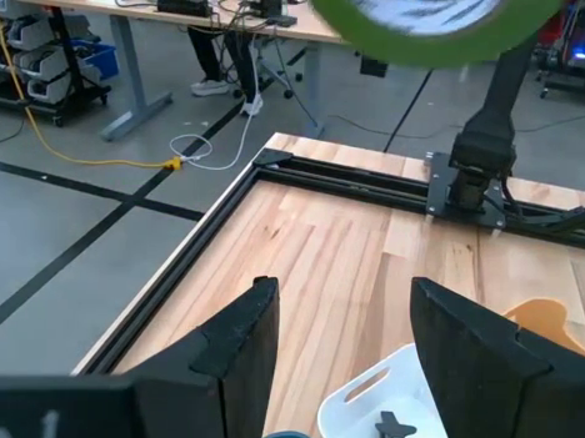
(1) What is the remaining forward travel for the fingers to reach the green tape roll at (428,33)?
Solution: Approx. 0.119m.
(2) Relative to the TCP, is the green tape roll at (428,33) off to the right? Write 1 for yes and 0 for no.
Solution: 1
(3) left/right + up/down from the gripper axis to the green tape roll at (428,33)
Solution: Right 0.046m, up 0.078m.
